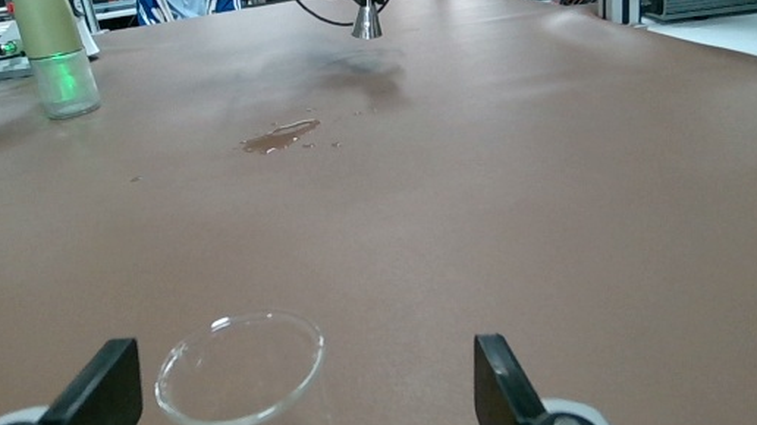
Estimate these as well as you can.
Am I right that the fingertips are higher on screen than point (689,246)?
No.
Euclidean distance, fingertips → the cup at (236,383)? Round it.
About 10 cm.
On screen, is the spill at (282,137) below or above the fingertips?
Above.
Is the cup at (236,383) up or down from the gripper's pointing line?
Down.
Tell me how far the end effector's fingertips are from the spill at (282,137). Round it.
About 40 cm.
